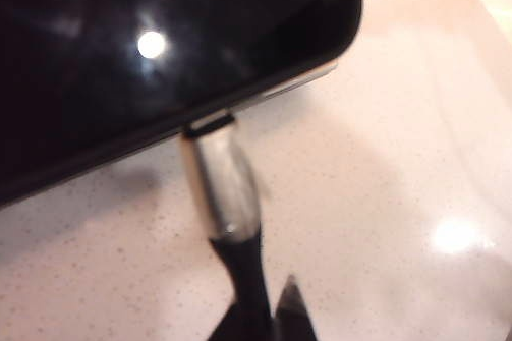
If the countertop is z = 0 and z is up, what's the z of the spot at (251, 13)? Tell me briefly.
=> The spot at (251, 13) is 146 mm above the countertop.
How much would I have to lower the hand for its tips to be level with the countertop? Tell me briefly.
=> The tool tip's height over the countertop is 103 mm.
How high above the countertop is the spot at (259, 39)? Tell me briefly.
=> The spot at (259, 39) is 144 mm above the countertop.
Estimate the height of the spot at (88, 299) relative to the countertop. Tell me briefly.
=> The spot at (88, 299) is 0 mm above the countertop.
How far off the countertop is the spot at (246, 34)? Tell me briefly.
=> The spot at (246, 34) is 144 mm above the countertop.
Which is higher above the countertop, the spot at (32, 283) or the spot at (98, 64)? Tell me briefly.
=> The one that's higher is the spot at (98, 64).
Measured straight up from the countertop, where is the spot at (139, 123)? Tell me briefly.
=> The spot at (139, 123) is 142 mm above the countertop.
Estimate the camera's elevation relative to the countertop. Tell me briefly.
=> The lens's height over the countertop is 189 mm.
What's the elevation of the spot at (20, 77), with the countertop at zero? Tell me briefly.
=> Measured up from the countertop, the spot at (20, 77) is at 144 mm.
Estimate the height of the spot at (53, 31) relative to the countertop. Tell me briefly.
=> The spot at (53, 31) is 146 mm above the countertop.
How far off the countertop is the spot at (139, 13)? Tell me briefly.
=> Measured up from the countertop, the spot at (139, 13) is at 146 mm.
